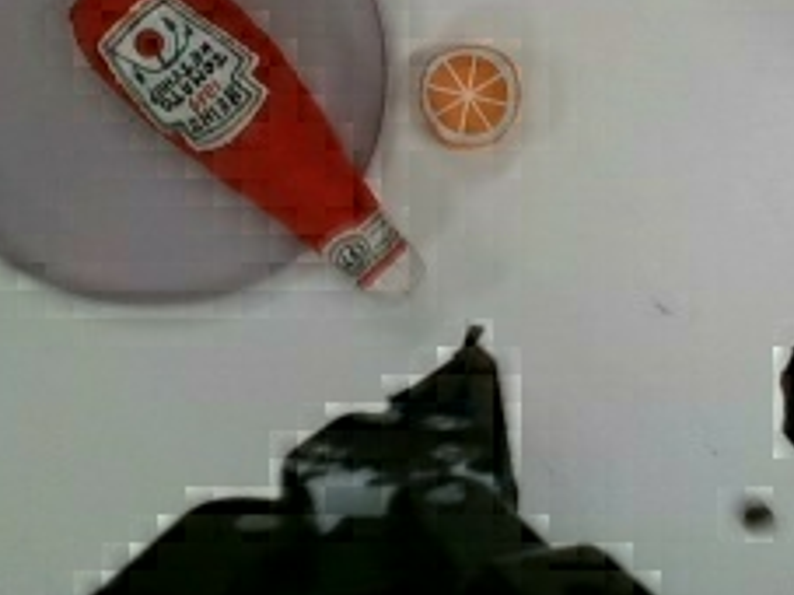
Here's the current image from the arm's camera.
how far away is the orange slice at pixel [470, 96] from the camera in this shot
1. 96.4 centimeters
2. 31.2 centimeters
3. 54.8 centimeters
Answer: 3
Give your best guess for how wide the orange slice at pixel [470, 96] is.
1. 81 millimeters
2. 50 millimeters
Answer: 2
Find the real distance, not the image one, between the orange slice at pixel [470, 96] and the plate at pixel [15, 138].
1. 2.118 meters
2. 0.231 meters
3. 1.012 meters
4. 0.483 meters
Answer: 2
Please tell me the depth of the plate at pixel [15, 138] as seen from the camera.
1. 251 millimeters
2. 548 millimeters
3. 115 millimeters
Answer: 2
